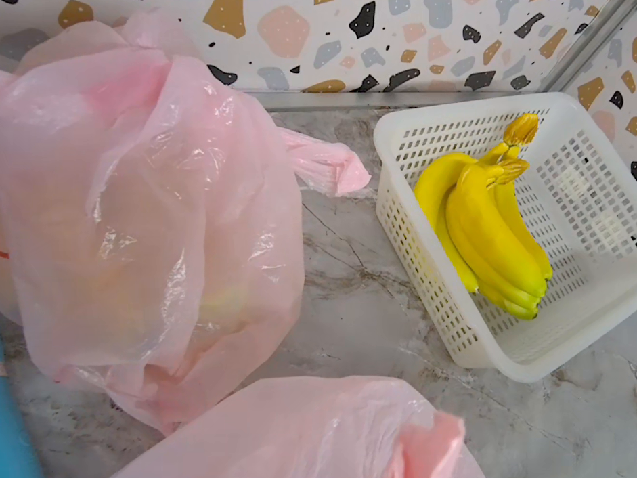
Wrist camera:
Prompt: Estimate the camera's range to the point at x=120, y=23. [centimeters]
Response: 45.0 centimeters.

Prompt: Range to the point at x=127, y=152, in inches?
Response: 10.3 inches.

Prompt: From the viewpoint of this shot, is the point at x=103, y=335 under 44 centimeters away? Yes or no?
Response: Yes.

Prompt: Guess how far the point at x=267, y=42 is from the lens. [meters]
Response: 0.514 meters.

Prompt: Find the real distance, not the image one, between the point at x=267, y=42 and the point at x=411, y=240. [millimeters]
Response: 252 millimeters.

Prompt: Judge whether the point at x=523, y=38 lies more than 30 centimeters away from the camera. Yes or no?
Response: Yes.

